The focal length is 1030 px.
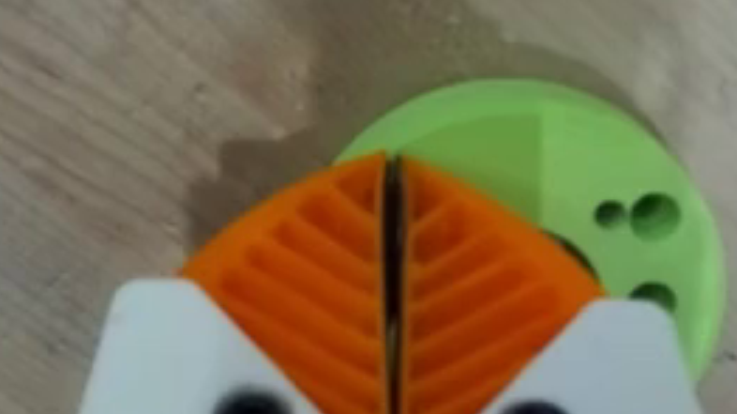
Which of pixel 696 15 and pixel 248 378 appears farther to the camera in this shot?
pixel 696 15

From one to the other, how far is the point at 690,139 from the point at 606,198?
0.87 inches

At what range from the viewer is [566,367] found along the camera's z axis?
12.4cm

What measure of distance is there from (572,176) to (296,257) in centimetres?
8.6

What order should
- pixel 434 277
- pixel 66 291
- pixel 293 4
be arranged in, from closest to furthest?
pixel 434 277
pixel 293 4
pixel 66 291

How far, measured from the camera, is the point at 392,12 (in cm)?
20.6

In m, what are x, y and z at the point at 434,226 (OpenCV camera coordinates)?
(0.010, 0.003, 0.152)

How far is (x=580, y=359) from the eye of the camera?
12.6 centimetres

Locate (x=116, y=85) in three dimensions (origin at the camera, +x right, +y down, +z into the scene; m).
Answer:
(-0.052, -0.025, 0.211)

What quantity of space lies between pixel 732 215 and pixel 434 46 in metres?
0.076

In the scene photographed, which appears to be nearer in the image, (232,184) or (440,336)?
(440,336)

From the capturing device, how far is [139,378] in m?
0.125

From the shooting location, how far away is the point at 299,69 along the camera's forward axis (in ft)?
0.688

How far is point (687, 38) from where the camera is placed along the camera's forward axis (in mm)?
209

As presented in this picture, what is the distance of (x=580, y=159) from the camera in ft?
0.701

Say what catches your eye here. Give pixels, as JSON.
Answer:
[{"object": "ring", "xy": [572, 142]}]

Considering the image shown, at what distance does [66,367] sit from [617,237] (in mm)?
125

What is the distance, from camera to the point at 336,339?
0.133 m
